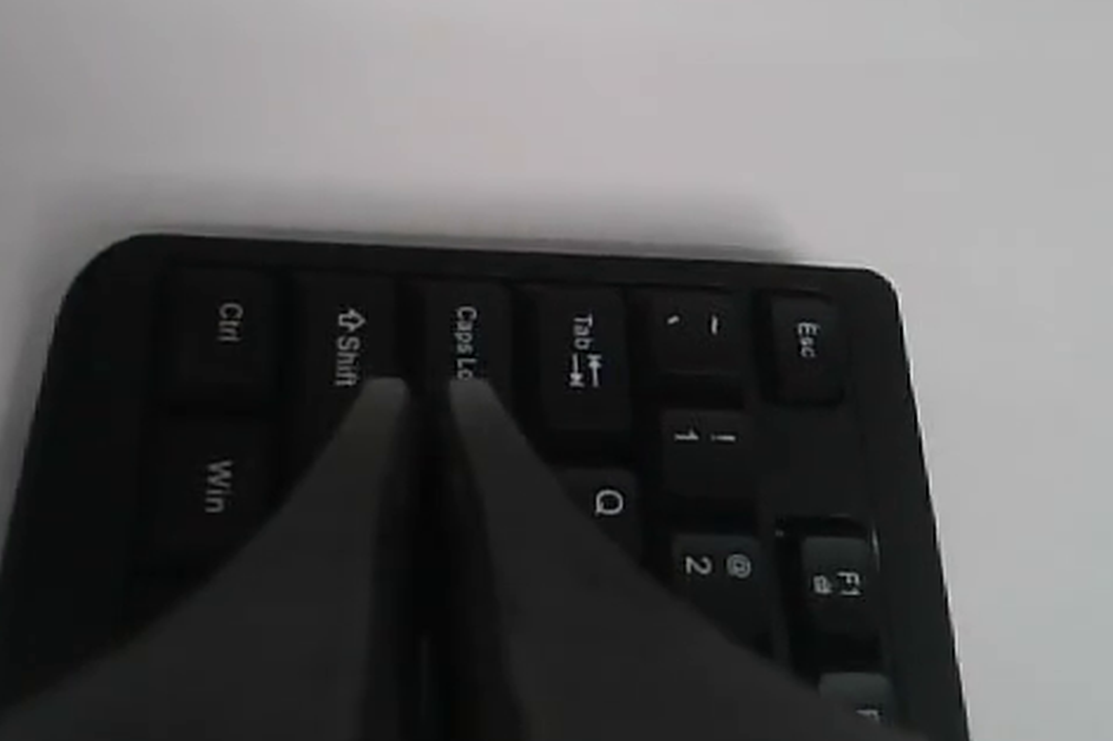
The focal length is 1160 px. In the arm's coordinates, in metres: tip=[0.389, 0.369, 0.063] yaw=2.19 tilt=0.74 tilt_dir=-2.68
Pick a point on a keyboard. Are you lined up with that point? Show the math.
Keyboard: at (720, 411)
Spot straight below the gripper: (345, 573)
Error right in the picture: about 0.056 m
Error up in the picture: about 0.024 m
Picture right, in the arm's axes = (cos(yaw), sin(yaw)) = (cos(2.19), sin(2.19)) = (-0.580, 0.814)
Picture up, in the arm's axes = (-sin(yaw), cos(yaw)) = (-0.814, -0.580)
Move = error right * picture right + error up * picture up = 0.056 * (-0.580, 0.814) + 0.024 * (-0.814, -0.580) = (-0.052, 0.032) m
New position = tip + move = (0.389, 0.369) + (-0.052, 0.032) = (0.337, 0.401) m
Length of the move = sqrt((-0.052)^2 + 0.032^2) = 0.061 m
Lined up (within 0.02 m)? 0.061 >= 0.02, so no
